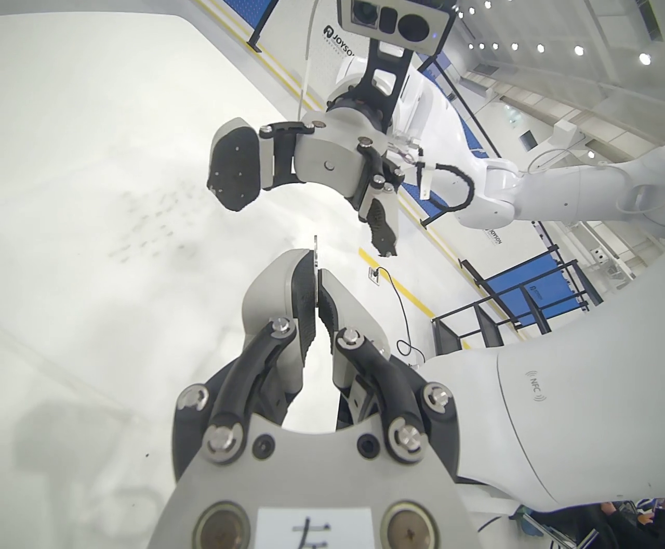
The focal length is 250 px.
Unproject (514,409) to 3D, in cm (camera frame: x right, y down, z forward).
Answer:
(23.9, 16.9, 29.6)

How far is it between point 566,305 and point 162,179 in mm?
3640

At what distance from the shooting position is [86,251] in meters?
0.195

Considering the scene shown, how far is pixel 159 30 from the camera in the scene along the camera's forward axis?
39.9cm

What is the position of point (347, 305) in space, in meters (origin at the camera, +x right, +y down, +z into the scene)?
(0.010, 0.013, 0.105)

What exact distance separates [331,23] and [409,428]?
128.16 inches

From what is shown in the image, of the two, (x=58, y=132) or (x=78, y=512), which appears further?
(x=58, y=132)

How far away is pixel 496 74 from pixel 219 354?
7.279 metres

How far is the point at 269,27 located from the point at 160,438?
3485mm

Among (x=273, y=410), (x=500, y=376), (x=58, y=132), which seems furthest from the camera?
(x=500, y=376)

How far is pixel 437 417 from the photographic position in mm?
70

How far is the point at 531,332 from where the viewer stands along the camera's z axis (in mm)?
3846

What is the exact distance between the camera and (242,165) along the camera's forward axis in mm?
158

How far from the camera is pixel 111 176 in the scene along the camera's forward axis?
0.236 metres

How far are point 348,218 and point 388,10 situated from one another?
449 mm

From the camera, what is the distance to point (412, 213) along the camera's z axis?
3.518m

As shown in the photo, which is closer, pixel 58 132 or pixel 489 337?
pixel 58 132

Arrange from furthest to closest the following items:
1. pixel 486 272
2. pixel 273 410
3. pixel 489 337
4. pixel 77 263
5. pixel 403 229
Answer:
1. pixel 486 272
2. pixel 403 229
3. pixel 489 337
4. pixel 77 263
5. pixel 273 410

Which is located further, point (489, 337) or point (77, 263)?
point (489, 337)

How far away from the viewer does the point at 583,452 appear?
0.774 feet

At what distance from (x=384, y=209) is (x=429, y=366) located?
0.361m

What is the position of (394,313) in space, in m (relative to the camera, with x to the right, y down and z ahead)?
(0.549, 0.298, 1.929)

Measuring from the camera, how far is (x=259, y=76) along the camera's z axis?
92.75 inches
